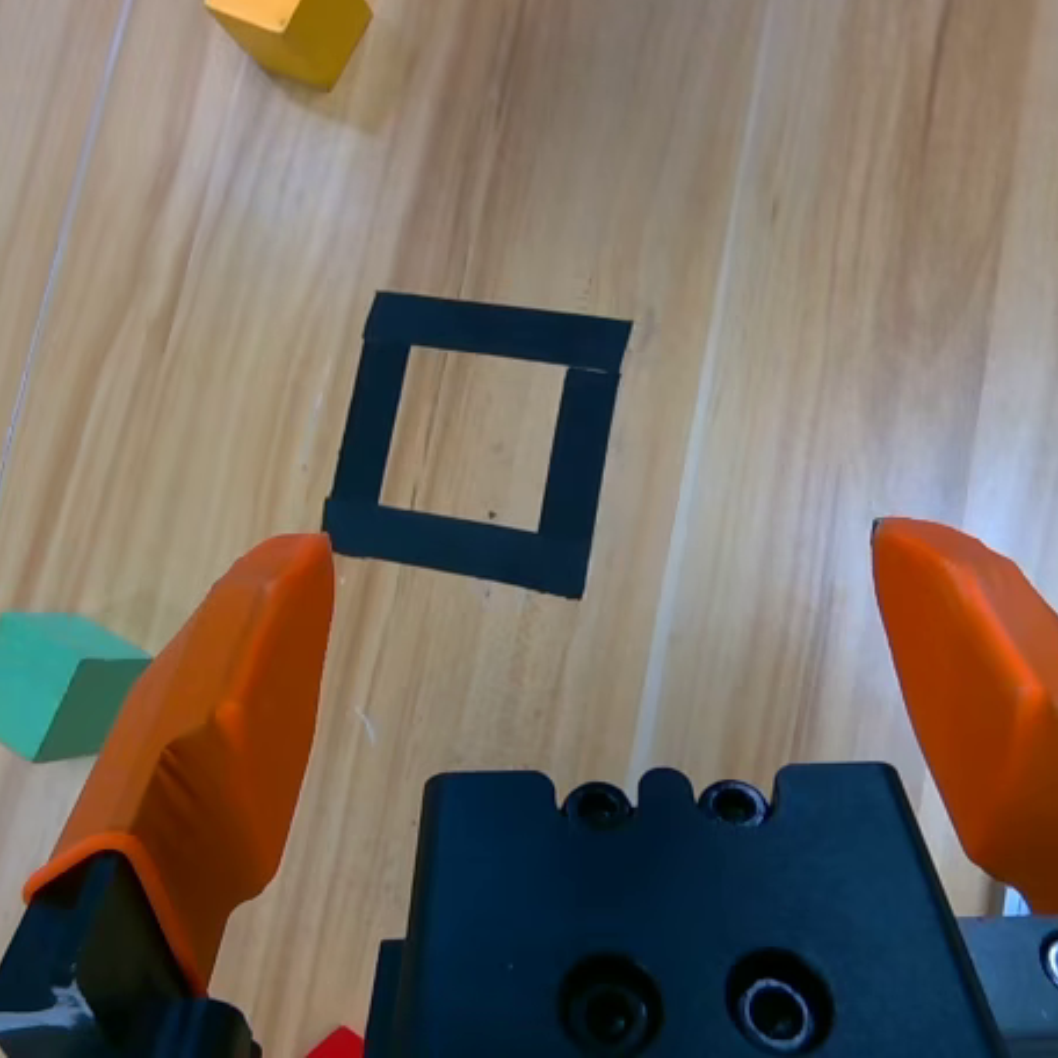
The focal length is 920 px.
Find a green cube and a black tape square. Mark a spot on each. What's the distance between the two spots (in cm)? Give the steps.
Green cube: pixel (52, 683), depth ≈ 31.5 cm
Black tape square: pixel (590, 458), depth ≈ 32.5 cm
Gap across the image ≈ 20.3 cm
Depth gap = 32.5 − 31.5 = 1.0 cm
Total distance = √(gap across the image² + depth gap²) = √(20.3² + 1.0²) = 20.3 cm
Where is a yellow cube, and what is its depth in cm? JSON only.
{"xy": [288, 5], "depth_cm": 33.8}
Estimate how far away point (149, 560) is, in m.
0.36
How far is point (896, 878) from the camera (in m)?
0.07
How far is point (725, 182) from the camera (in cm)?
32.9
